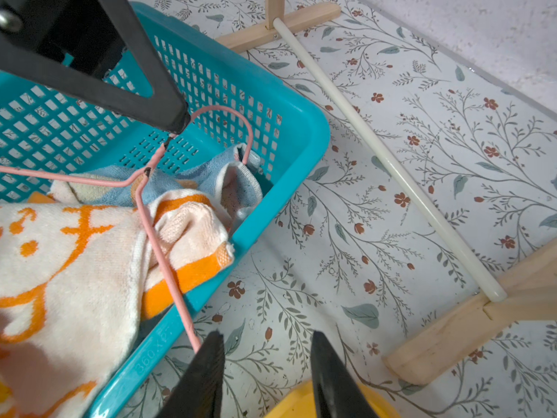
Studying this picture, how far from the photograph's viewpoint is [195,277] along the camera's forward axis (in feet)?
0.445

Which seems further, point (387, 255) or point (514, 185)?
point (514, 185)

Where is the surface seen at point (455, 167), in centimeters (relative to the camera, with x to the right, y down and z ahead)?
(20.8, -4.6, 30.0)

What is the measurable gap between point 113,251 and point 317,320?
0.177 m

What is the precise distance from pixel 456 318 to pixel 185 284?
232 mm

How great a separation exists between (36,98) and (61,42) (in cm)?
18.1

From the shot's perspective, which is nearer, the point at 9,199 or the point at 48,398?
the point at 48,398

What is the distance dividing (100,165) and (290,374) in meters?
0.299

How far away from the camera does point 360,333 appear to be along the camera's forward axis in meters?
0.227

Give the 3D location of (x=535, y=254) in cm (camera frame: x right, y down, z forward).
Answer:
(25.1, 4.2, 25.3)

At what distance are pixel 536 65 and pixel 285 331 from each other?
47.4 cm

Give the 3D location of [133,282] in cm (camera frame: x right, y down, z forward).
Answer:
(-8.6, 4.1, 14.0)

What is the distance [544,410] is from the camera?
0.211 metres

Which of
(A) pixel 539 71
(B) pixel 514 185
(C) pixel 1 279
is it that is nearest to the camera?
(C) pixel 1 279

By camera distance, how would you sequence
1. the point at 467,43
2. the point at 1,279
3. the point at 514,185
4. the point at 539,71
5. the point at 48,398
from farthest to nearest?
1. the point at 467,43
2. the point at 539,71
3. the point at 514,185
4. the point at 1,279
5. the point at 48,398

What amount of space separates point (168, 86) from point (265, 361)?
0.211 meters

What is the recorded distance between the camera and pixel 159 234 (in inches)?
5.99

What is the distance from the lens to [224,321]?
0.227 meters

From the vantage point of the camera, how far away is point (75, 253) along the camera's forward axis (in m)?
0.154

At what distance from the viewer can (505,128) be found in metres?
0.324

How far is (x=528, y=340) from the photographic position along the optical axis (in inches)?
9.06

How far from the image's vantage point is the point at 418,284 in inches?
9.66
